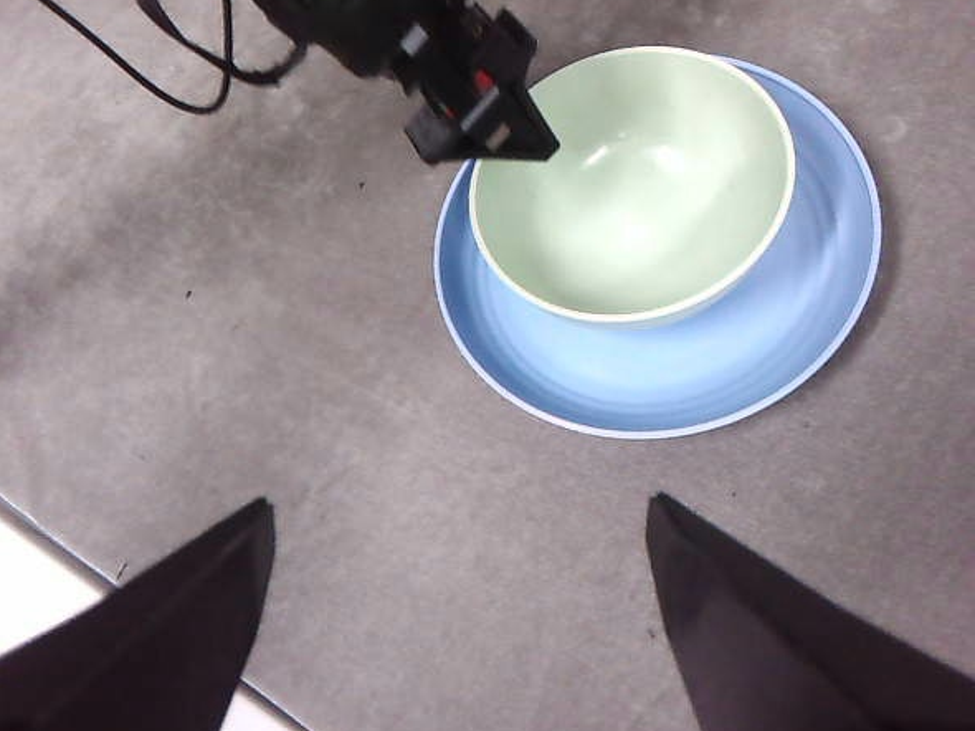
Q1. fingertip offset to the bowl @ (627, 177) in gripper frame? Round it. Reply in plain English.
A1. It needs 0.09 m right, 0.01 m up and 0.29 m forward.

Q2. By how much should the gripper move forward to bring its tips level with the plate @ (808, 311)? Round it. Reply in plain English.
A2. Still 0.21 m.

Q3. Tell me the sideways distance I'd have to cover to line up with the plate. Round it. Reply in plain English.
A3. Approximately 0.15 m right.

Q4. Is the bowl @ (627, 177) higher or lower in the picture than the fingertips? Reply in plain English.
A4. The bowl @ (627, 177) is higher in the picture.

